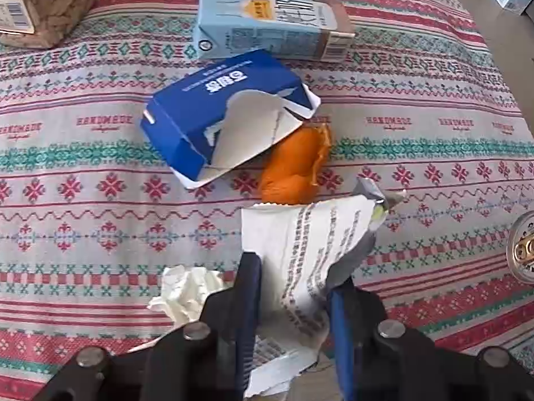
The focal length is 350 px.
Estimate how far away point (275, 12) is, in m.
0.248
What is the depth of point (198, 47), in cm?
24.1
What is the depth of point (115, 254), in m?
0.180
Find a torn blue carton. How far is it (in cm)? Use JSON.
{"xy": [214, 119], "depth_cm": 20.2}
